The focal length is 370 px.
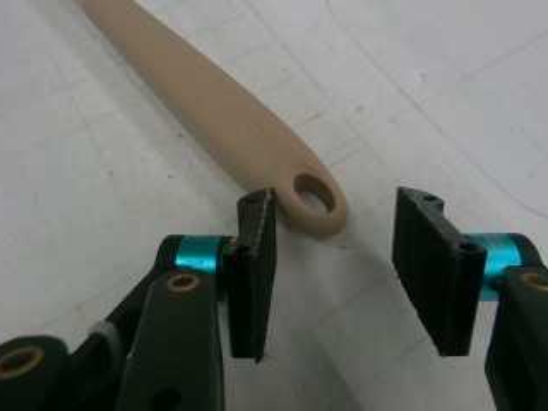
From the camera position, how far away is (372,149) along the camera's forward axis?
0.412 ft

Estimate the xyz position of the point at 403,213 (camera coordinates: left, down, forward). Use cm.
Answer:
(-3.1, 0.2, 8.7)

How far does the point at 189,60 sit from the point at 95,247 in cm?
6.6

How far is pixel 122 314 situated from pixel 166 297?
0.012m

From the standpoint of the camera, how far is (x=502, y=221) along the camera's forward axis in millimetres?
113

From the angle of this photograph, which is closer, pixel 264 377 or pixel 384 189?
pixel 264 377

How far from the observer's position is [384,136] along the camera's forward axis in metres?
0.128

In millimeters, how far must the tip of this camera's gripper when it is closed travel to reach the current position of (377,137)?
40

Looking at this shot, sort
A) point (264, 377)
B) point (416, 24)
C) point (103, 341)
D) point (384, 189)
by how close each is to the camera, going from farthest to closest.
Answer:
point (416, 24), point (384, 189), point (264, 377), point (103, 341)

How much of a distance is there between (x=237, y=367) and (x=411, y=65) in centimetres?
12.3

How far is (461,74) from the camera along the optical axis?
13.8cm

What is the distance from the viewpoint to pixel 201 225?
117mm

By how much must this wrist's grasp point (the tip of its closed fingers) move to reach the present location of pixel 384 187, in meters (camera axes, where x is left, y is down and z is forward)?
(-0.020, -0.012, 0.008)

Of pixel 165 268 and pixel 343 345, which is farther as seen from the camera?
pixel 343 345

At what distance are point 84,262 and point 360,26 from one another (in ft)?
0.438

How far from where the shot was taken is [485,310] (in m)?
0.090

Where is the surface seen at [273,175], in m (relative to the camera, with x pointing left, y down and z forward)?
(0.000, -0.009, 0.107)

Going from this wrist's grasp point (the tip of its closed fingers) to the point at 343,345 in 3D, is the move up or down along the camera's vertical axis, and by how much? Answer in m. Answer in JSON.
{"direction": "down", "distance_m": 0.032}

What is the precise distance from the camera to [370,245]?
11.2 cm

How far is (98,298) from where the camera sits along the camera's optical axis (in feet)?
0.356

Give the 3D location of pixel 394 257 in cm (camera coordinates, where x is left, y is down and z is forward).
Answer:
(-3.5, 1.5, 10.7)

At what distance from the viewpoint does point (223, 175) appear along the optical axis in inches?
4.86

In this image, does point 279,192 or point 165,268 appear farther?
point 279,192

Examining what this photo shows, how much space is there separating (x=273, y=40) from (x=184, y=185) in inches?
2.78

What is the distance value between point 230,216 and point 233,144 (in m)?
0.022

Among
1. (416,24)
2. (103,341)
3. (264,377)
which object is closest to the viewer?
(103,341)

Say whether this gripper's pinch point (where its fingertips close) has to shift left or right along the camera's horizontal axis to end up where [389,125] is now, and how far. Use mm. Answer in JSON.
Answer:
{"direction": "right", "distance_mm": 25}
